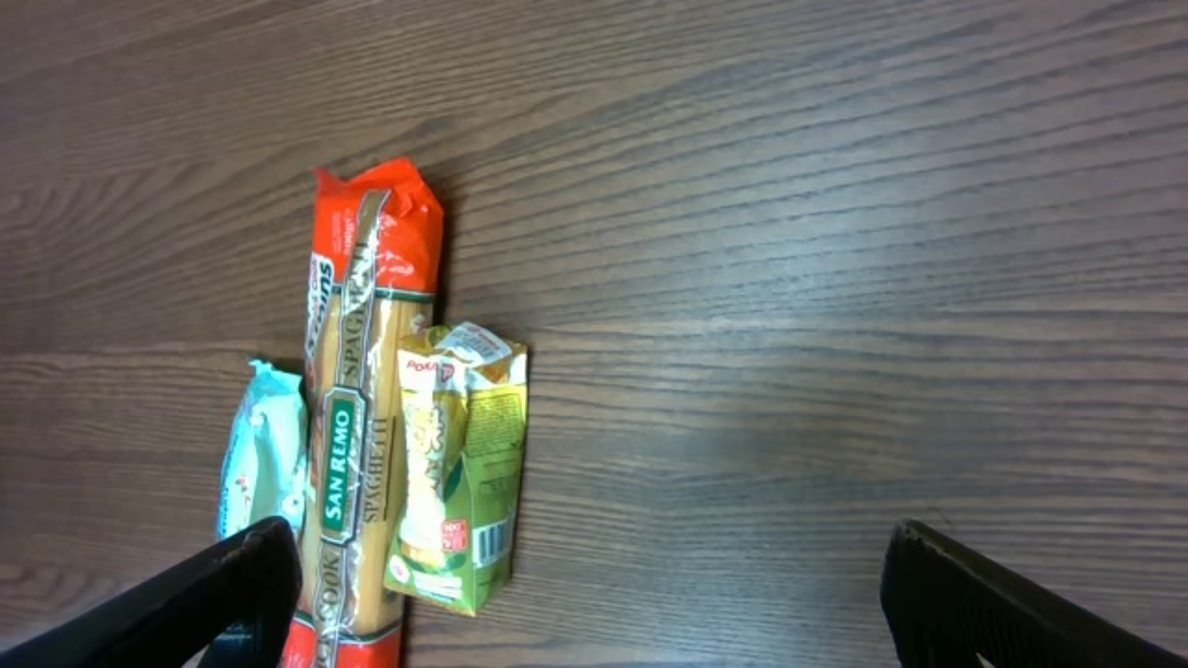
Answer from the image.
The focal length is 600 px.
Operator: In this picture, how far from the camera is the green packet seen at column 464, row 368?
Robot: Its depth is about 28.3 cm.
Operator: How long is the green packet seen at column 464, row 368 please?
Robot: It's about 13.7 cm long.
